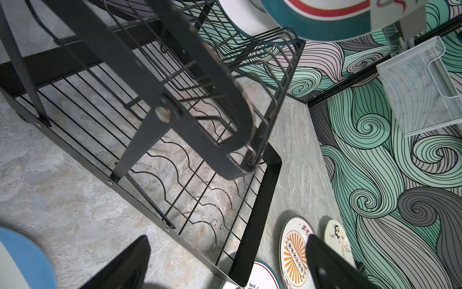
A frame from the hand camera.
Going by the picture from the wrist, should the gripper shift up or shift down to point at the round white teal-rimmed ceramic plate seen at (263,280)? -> Down.
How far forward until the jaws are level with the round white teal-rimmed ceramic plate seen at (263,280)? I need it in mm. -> Around 128 mm.
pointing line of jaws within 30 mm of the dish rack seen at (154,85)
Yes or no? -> No.
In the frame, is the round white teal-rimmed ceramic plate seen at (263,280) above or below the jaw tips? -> Below.
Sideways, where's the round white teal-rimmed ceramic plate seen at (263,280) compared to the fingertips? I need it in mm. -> Right by 78 mm.
